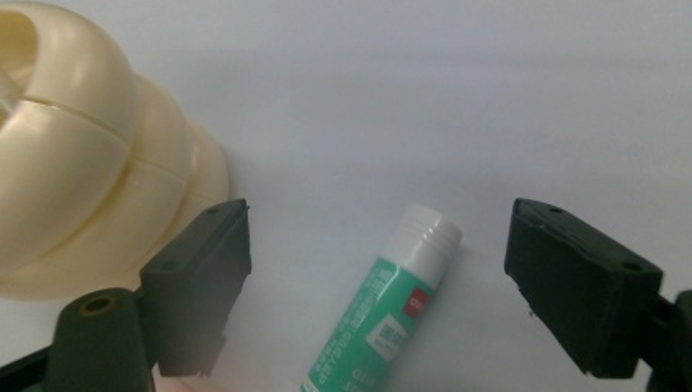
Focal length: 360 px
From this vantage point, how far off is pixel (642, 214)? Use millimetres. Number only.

142

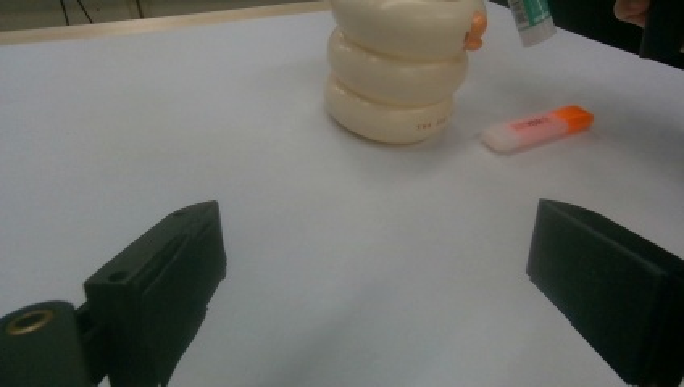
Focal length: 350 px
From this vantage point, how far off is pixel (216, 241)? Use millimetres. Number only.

88

